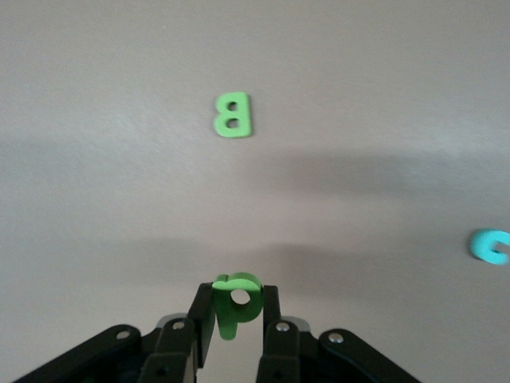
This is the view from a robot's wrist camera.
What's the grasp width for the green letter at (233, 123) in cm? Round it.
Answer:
2 centimeters
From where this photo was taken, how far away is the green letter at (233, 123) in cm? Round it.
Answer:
22 centimeters
